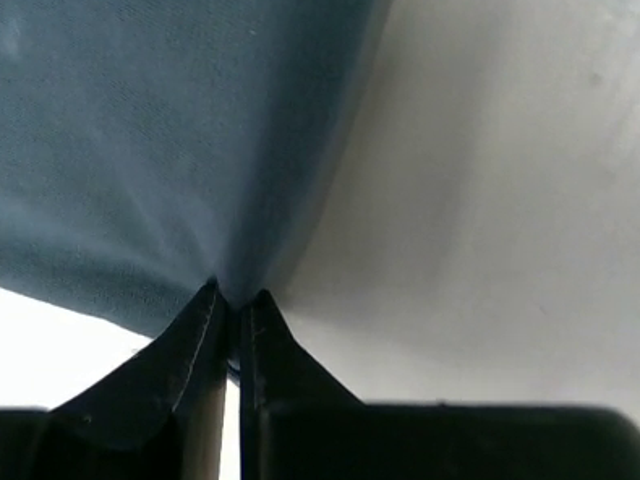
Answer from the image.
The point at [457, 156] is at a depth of 11.9cm.
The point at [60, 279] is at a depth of 16.2cm.
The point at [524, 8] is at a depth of 10.3cm.
